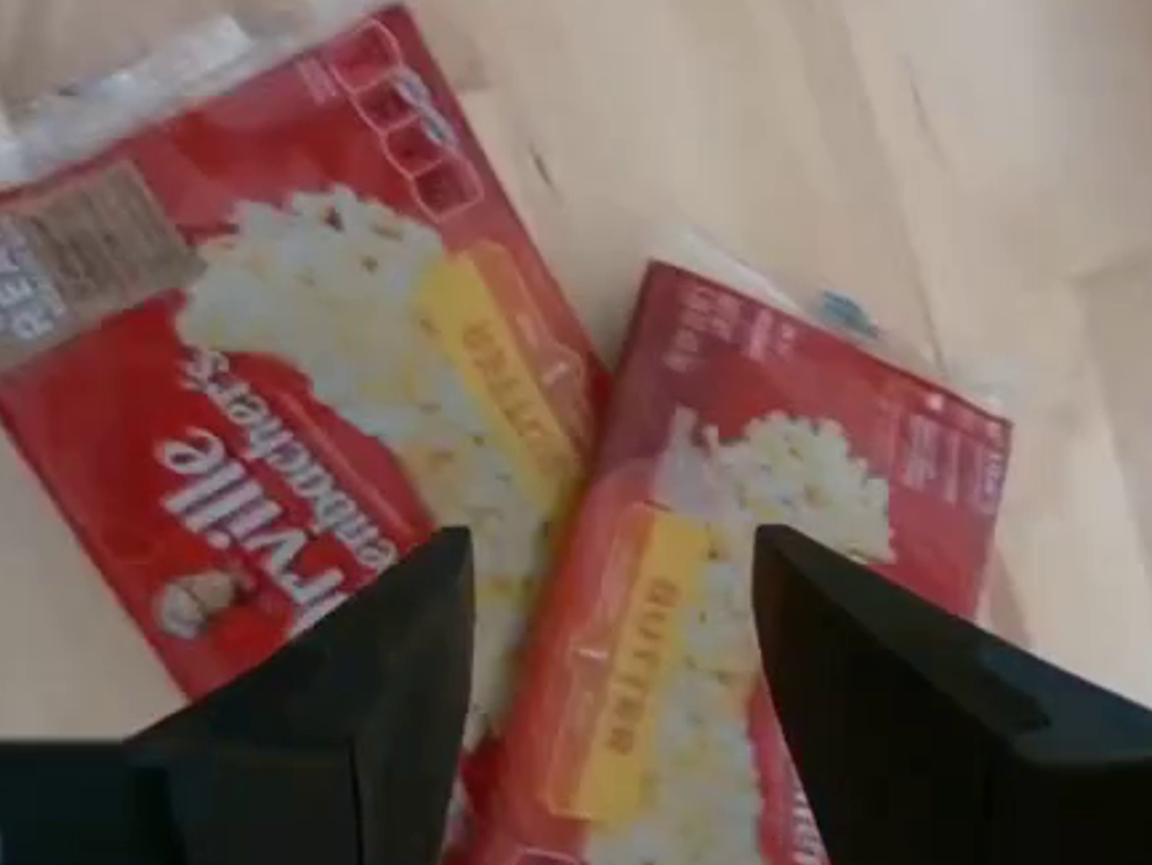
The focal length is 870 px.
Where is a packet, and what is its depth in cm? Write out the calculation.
Location: (214, 256)
Opposite edges: (75, 531), (519, 224)
Size in pixels = √((519 − 75)² + (531 − 224)²) = 540 px
Actual size ≈ 10.3 cm
Depth = focal length × actual size / size in pixels = 870 × 10.3 / 540 = 16.6 cm
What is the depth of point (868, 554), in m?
0.19
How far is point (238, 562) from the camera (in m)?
0.16
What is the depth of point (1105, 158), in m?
0.23
